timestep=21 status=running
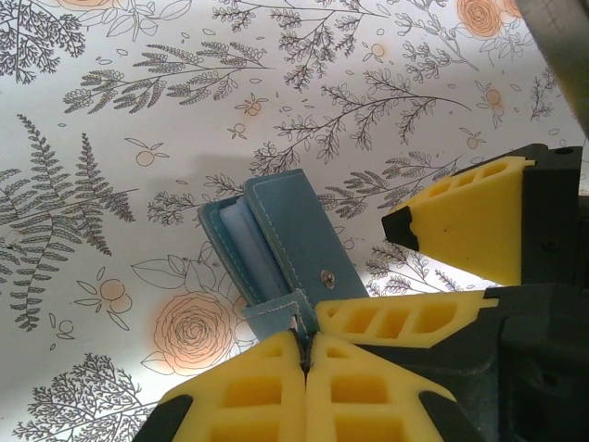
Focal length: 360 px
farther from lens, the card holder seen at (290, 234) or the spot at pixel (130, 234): the spot at pixel (130, 234)
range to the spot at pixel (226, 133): 19.8 centimeters
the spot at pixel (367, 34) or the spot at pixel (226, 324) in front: the spot at pixel (226, 324)
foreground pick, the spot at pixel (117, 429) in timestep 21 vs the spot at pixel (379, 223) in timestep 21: the spot at pixel (117, 429) in timestep 21
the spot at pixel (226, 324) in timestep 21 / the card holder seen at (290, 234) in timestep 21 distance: 6.9 centimeters
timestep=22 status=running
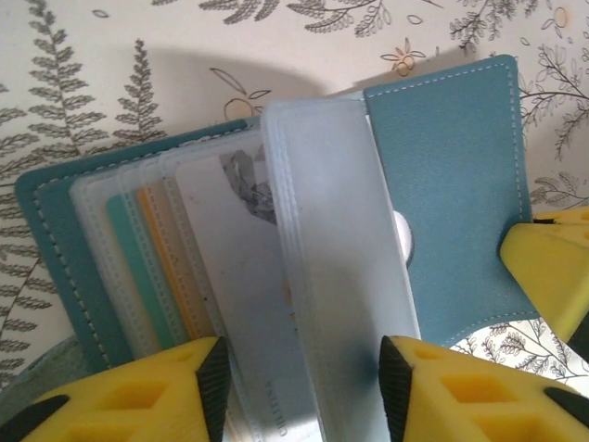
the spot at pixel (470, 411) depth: 5.6 centimeters
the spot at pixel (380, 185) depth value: 10.7 centimeters
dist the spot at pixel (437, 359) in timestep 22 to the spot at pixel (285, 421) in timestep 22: 5.1 centimeters
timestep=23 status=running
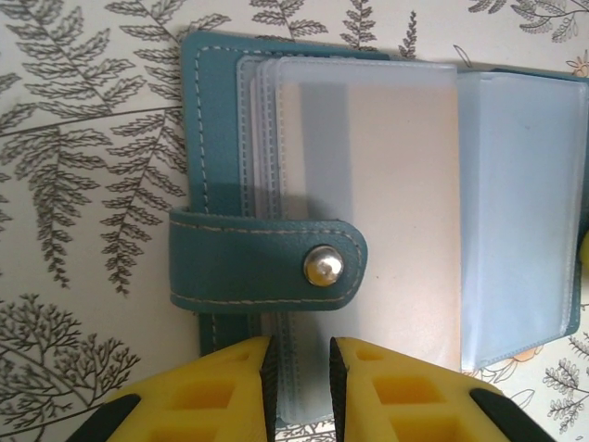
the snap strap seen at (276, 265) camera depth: 7.9 centimeters
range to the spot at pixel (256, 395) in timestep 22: 9.7 centimeters
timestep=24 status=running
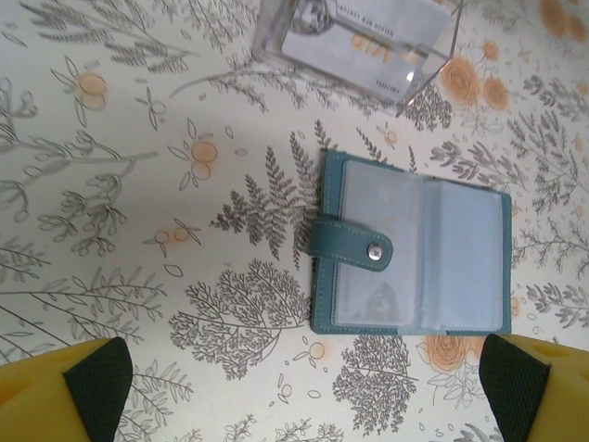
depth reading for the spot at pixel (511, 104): 30.3 centimeters
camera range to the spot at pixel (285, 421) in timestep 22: 10.1 centimeters
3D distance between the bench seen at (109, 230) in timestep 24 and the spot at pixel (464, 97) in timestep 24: 26.3 centimeters
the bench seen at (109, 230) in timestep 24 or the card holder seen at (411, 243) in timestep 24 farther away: the card holder
